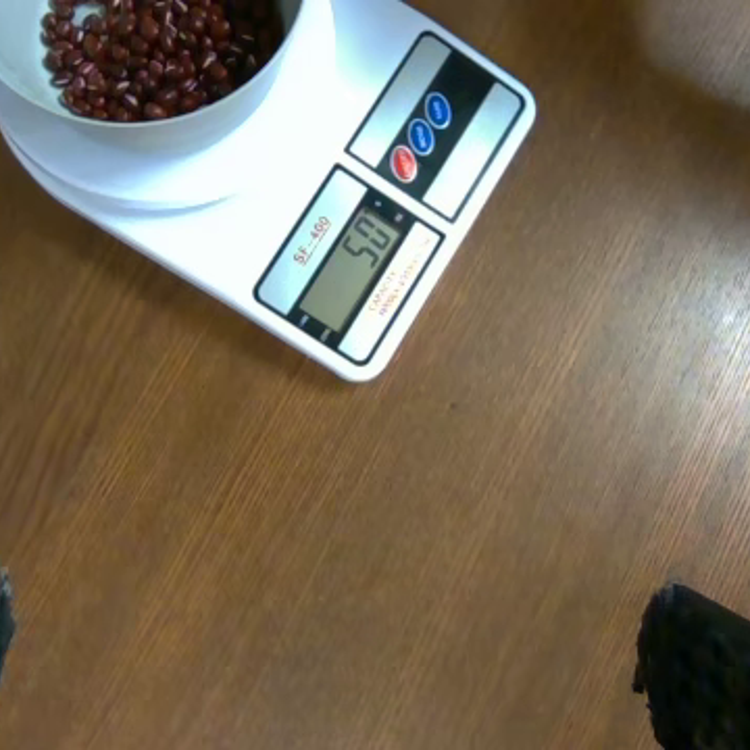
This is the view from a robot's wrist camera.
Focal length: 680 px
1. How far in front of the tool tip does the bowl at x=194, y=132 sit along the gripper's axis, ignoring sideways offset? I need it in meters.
The bowl at x=194, y=132 is 0.176 meters ahead.
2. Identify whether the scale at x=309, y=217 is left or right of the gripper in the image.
From what I can see, left.
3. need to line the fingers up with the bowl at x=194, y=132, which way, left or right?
Going by the photo, left.
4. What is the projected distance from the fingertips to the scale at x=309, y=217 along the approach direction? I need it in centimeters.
Roughly 21.0 centimeters.
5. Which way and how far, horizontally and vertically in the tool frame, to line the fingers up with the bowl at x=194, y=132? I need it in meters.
Move 0.049 meters to the left and 0.045 meters up.
